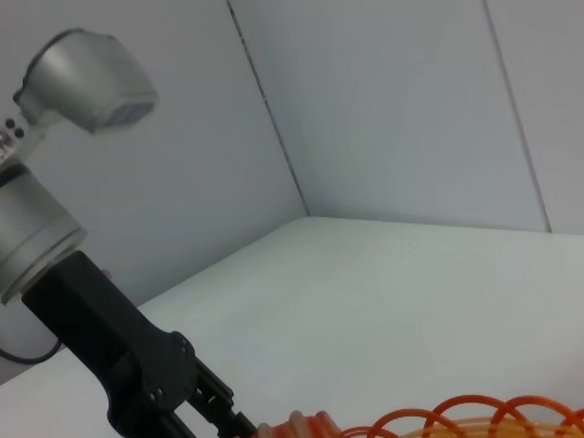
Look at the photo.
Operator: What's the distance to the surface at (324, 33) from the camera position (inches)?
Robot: Approx. 32.7 inches
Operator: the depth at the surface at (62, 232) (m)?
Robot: Approx. 0.369 metres
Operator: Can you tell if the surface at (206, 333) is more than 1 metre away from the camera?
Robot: No
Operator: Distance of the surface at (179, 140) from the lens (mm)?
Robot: Approx. 975 millimetres
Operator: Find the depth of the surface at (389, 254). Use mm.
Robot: Approx. 747 millimetres
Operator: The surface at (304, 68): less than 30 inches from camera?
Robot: No
